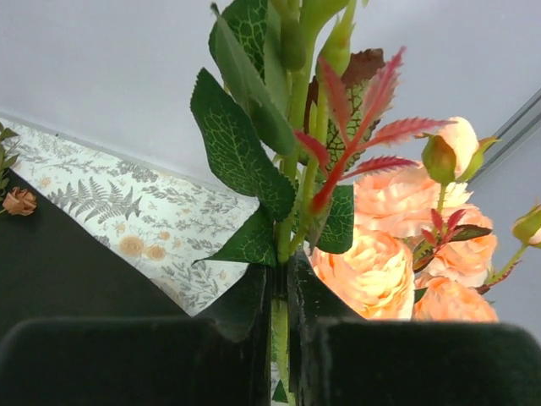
Question: depth from camera for point [408, 283]
In meters, please. Use a full sentence.
Answer: Seen from the camera, point [408, 283] lies at a depth of 0.199 metres.

Question: Can you estimate how far point [436, 171] is from the rose stem at pixel [297, 117], in meters? Use a full sentence.
Answer: From the rose stem at pixel [297, 117] to point [436, 171] it is 0.110 metres.

Question: If I'm looking through this camera, how far away is the rose stem at pixel [297, 117], in meters? Use a full sentence.
Answer: From the lens, the rose stem at pixel [297, 117] is about 0.099 metres away.

